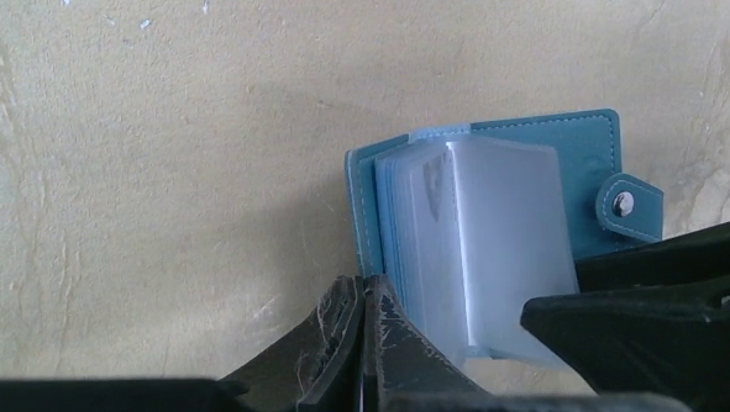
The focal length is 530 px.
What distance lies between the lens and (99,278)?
0.179 m

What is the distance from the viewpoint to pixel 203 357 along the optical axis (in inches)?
7.68

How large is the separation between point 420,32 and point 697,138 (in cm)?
17.5

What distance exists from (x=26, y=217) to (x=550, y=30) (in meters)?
0.215

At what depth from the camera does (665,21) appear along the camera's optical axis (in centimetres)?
25.7

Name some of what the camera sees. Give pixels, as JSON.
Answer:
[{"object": "pale clear pockets", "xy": [505, 243]}]

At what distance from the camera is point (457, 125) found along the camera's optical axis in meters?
0.217

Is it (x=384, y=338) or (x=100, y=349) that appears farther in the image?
(x=100, y=349)

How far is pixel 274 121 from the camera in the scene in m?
0.193

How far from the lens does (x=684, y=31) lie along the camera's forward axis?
263mm

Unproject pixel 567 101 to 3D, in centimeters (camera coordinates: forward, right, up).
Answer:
(24.1, 9.4, 4.8)

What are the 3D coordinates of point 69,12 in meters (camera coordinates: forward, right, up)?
(0.166, -0.091, 0.060)

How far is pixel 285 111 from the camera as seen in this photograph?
194 millimetres

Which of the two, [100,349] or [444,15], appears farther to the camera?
[444,15]

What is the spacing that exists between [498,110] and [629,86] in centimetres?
7.9

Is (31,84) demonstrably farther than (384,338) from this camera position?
Yes

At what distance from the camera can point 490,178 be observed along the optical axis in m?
0.188

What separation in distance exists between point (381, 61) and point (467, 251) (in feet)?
0.262
